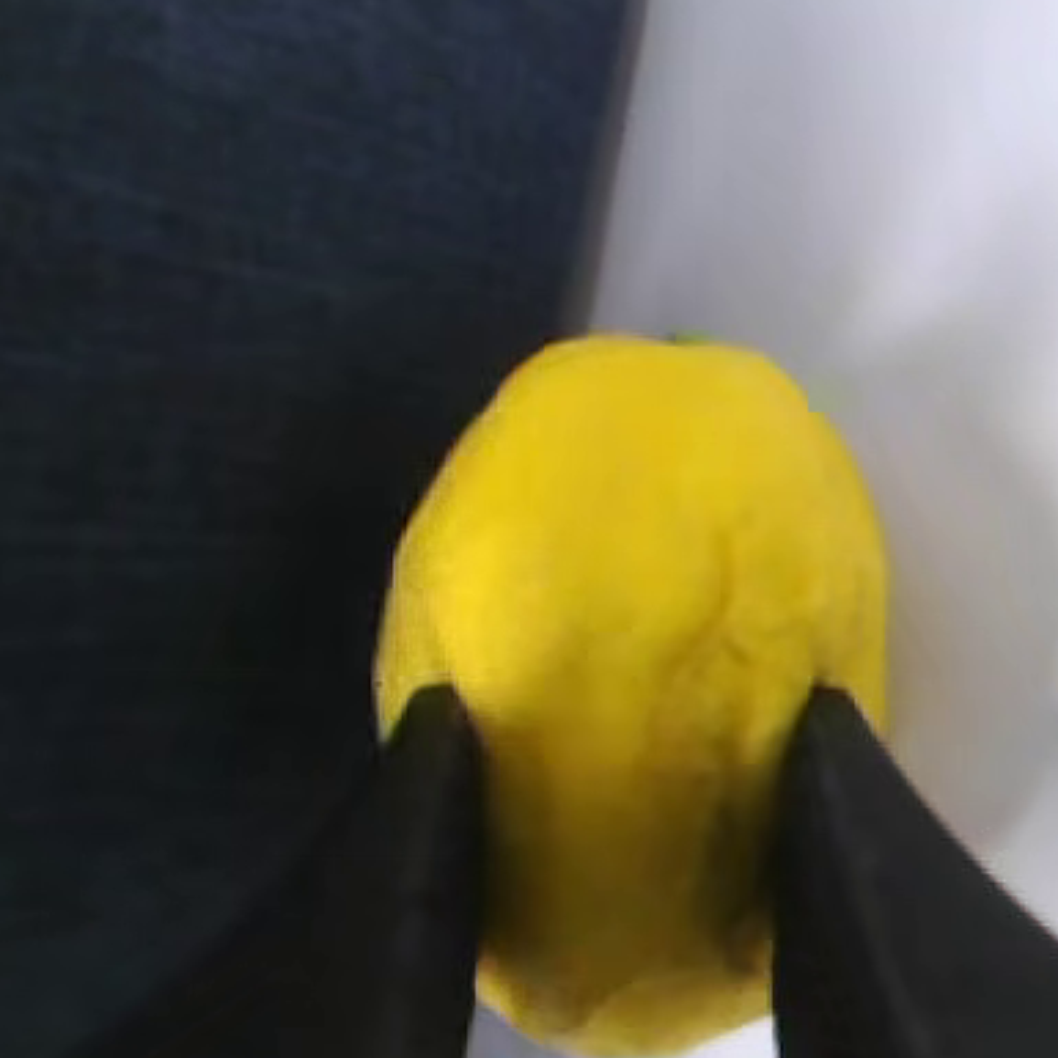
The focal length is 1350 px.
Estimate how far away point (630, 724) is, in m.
0.105
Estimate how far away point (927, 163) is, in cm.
14.5
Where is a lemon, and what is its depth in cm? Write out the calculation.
Position in the image: (641, 556)
Endpoints: (630, 339), (630, 1056)
Size in the image = 1056 - 339 = 717 px
Physical size: about 6.2 cm
Depth = focal length * physical size / size in the image = 1350 * 6.2 / 717 = 11.7 cm
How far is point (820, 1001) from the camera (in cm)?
9.2
